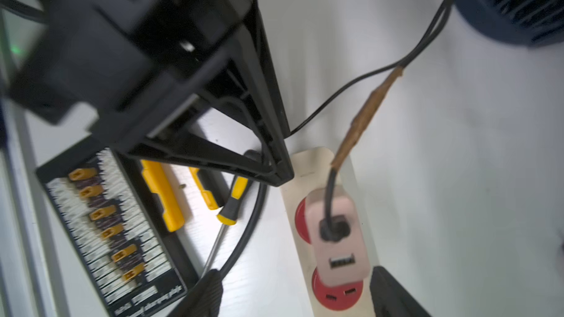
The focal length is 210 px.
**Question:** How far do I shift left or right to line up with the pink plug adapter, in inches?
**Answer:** The side offset from the fingertips to the pink plug adapter works out to 0.9 inches right.

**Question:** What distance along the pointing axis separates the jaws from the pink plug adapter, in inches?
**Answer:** Counting only the direction the gripper points, the pink plug adapter is ahead of the jaw tips by 0.5 inches.

